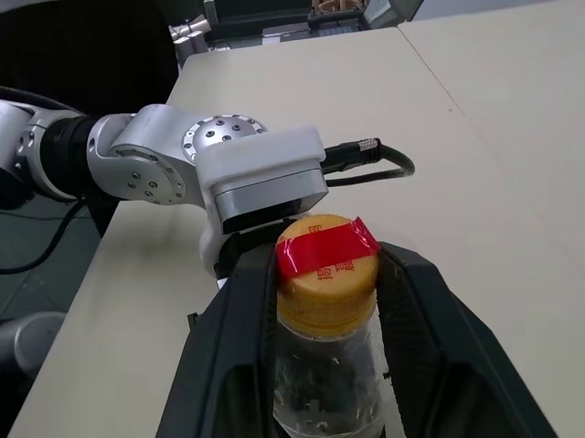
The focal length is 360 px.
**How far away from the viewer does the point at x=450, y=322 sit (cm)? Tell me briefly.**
6.5 cm.

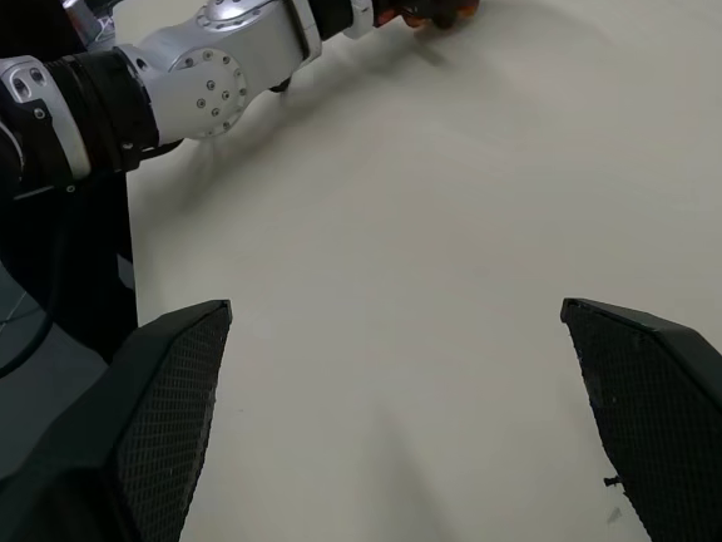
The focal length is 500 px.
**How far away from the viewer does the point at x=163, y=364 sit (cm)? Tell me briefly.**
6.8 cm.

